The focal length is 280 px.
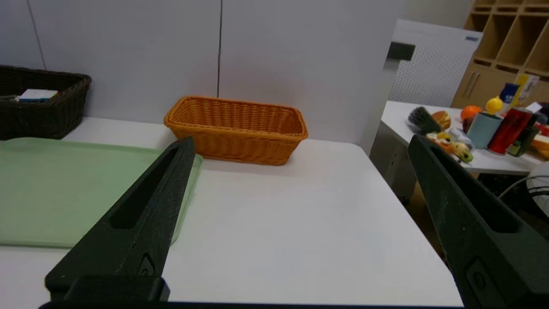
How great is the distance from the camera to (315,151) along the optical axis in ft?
2.318

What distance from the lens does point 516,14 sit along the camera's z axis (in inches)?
76.45

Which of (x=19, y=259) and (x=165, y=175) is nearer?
(x=165, y=175)

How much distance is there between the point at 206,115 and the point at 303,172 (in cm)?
28.5

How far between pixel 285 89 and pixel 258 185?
28.6cm

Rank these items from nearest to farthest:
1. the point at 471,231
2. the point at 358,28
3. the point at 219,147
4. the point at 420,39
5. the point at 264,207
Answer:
the point at 471,231
the point at 264,207
the point at 219,147
the point at 358,28
the point at 420,39

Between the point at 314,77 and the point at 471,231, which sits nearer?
the point at 471,231

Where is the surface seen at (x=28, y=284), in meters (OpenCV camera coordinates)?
(-0.274, 0.141, 0.304)

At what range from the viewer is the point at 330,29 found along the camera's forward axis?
639mm

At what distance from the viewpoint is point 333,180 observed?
59.1 centimetres

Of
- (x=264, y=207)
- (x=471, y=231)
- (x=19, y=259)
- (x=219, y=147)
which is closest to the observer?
(x=471, y=231)

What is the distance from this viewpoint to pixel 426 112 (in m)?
0.922

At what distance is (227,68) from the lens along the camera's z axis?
26.41 inches

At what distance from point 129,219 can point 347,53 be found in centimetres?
67.9

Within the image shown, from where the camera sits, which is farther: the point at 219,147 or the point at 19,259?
the point at 219,147

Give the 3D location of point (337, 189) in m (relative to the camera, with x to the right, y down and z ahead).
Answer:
(0.123, 0.066, 0.565)

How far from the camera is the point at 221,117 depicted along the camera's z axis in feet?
2.302

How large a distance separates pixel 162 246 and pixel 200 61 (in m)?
0.647

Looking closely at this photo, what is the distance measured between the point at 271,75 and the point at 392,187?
0.750m

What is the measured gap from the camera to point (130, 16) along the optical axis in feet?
1.989

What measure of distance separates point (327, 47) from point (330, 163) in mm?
275

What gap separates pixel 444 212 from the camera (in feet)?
0.299

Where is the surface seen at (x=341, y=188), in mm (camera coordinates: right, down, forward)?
(131, 65, 568)
